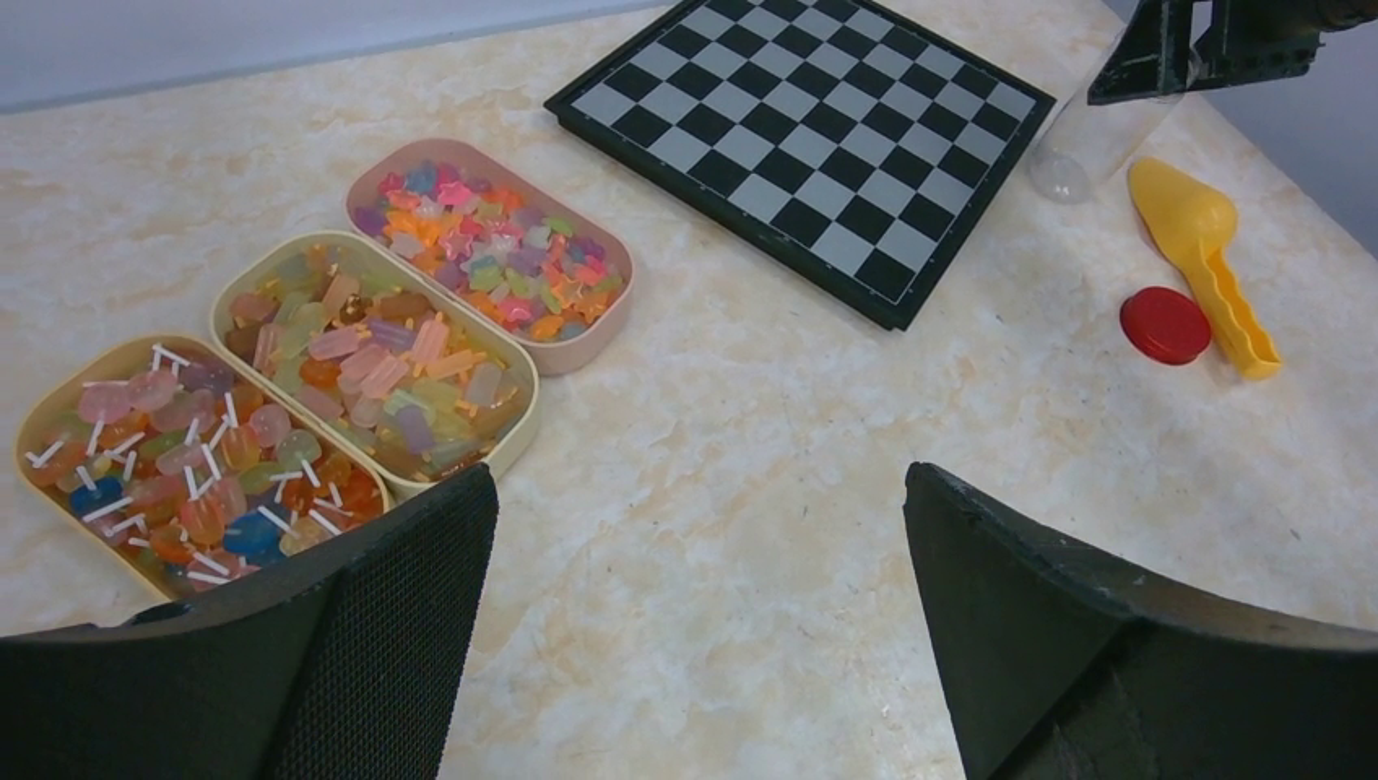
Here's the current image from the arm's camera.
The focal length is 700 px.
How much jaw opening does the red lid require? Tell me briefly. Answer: 6.1 centimetres, roughly.
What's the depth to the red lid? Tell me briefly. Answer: I'd estimate 52.1 centimetres.
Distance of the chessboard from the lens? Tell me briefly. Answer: Looks like 55.8 centimetres.
